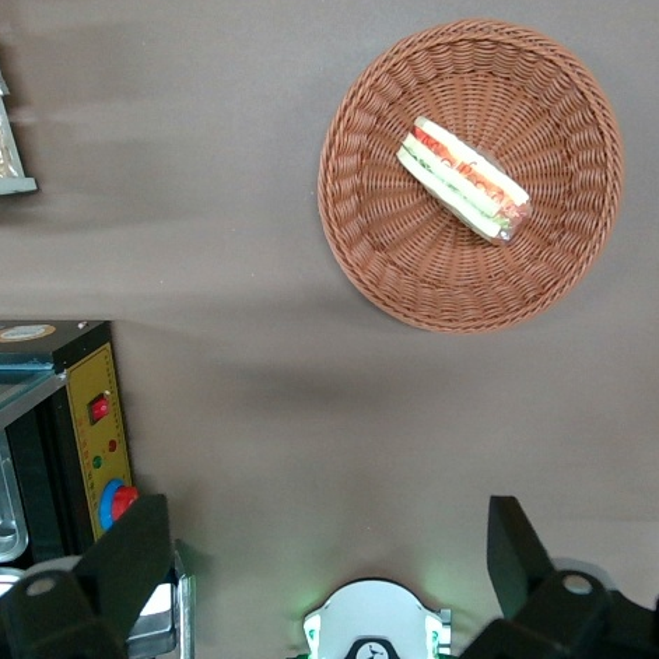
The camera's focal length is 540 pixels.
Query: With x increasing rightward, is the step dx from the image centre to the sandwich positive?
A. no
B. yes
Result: B
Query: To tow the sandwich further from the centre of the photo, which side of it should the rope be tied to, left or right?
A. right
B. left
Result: A
